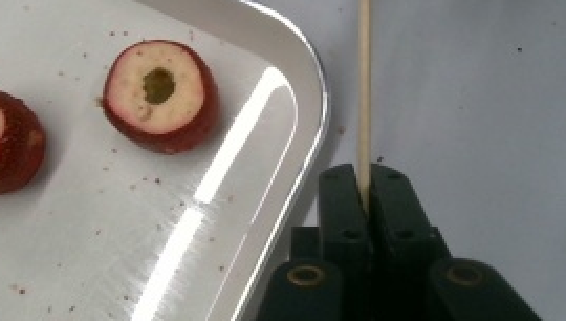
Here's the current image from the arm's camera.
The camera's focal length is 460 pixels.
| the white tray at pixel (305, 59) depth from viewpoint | 13.2 centimeters |
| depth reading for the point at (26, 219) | 13.8 centimeters |
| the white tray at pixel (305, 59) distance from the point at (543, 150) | 8.2 centimeters |
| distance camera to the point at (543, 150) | 14.1 centimeters |
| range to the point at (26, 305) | 13.3 centimeters |
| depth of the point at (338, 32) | 15.1 centimeters |
